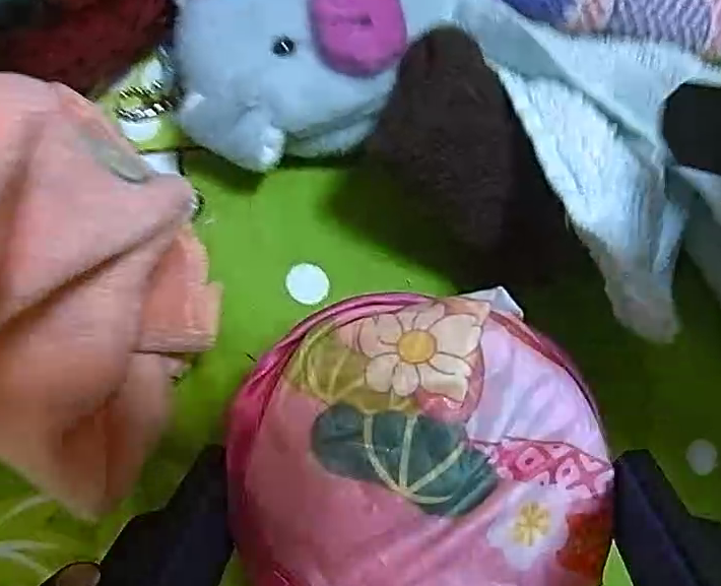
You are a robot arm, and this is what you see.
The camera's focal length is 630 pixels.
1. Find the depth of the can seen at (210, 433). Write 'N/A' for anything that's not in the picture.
N/A
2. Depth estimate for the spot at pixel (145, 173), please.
10 centimeters.
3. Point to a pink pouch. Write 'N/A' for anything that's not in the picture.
(421, 481)
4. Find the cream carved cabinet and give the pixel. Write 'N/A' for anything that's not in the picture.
N/A
